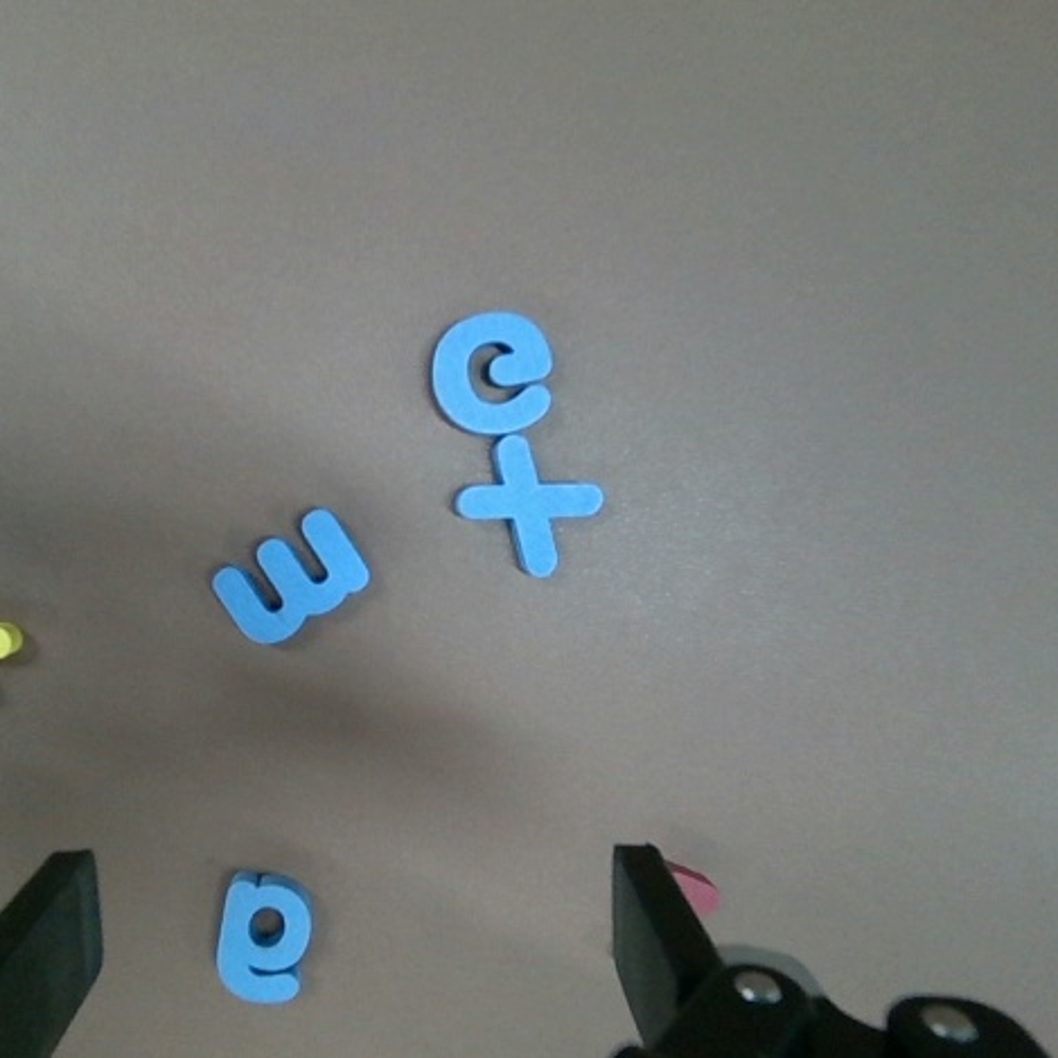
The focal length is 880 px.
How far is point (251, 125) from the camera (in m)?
0.226
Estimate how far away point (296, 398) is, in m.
0.232
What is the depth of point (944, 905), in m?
0.248
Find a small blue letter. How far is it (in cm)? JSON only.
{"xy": [258, 964], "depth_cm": 23.3}
